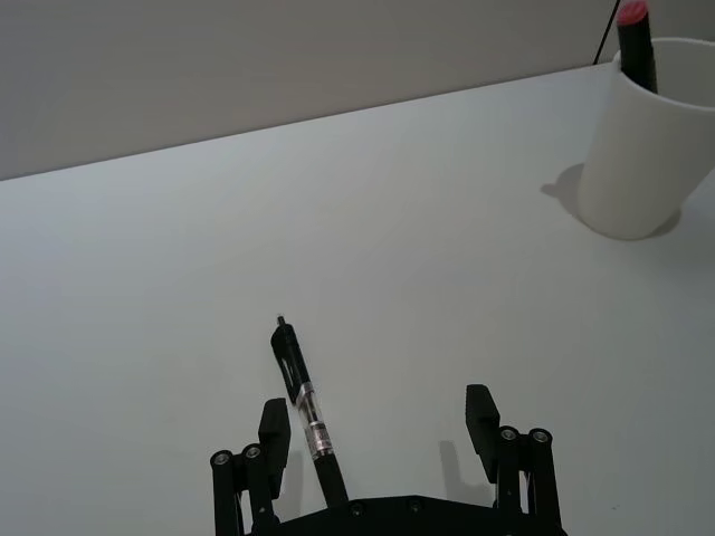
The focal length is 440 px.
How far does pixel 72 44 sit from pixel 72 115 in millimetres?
60

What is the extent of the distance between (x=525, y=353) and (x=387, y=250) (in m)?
0.117

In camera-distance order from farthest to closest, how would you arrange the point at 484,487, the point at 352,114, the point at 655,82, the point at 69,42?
the point at 352,114 > the point at 69,42 > the point at 655,82 > the point at 484,487

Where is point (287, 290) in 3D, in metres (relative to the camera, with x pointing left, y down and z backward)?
(0.049, 0.020, -0.301)

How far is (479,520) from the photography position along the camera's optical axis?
0.379ft

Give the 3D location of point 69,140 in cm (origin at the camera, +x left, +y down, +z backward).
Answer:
(25.2, -10.6, -37.9)

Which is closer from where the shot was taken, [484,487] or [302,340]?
[484,487]

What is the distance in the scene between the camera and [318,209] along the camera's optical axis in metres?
0.349

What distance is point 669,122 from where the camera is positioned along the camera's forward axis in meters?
0.244

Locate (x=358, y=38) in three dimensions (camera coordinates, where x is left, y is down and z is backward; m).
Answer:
(0.001, -0.203, -0.398)

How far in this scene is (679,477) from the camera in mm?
226

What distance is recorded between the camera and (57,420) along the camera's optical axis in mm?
244

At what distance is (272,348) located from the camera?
0.901ft

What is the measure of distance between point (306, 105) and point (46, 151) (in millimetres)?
233

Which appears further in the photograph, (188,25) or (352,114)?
(352,114)

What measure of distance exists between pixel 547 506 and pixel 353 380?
0.455ft

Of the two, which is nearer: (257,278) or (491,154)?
(257,278)

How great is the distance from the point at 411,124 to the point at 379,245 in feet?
0.530

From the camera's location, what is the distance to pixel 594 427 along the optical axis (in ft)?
0.795

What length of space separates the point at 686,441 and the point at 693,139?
16.8 centimetres

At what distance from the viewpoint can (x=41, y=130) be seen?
0.366m

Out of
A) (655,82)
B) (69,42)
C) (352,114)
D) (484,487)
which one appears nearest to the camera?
(484,487)

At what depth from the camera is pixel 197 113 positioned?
400mm
